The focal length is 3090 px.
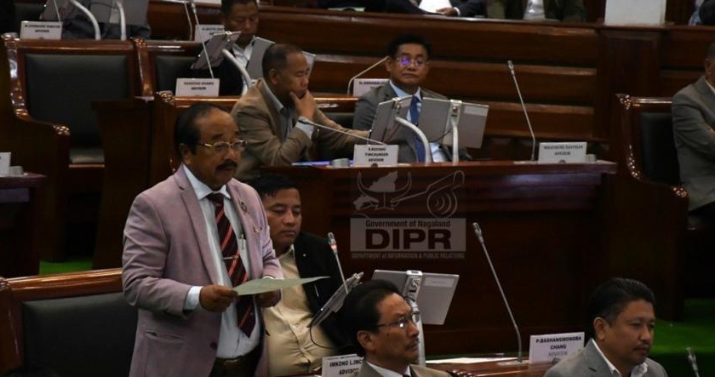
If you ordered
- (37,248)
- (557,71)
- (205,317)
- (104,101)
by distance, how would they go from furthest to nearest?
(557,71) → (104,101) → (37,248) → (205,317)

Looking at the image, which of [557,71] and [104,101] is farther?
[557,71]

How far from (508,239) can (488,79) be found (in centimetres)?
415

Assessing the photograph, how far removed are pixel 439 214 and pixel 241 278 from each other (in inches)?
126

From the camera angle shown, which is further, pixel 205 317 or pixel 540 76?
pixel 540 76

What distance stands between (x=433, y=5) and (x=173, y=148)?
475cm

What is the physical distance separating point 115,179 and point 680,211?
2011mm

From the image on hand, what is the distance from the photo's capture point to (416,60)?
1094 cm

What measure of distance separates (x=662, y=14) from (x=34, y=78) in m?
3.06

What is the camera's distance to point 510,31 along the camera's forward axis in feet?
45.6

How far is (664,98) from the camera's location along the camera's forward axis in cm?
1196

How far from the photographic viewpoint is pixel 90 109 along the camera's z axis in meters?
12.1

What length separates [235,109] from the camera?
9.82m

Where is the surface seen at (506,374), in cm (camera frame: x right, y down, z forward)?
(31, 39, 648)

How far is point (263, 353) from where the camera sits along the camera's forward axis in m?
6.53

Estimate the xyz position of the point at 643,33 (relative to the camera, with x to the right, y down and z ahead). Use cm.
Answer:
(122, -66, 1322)

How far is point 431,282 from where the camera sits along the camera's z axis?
6.89 meters

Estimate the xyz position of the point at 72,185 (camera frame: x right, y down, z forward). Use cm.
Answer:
(-106, -1, 1152)

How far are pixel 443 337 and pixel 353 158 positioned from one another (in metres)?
0.63

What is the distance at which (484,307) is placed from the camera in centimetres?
977

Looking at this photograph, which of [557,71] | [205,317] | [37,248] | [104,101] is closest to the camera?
[205,317]

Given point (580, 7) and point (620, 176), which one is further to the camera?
point (580, 7)

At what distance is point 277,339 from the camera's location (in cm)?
687
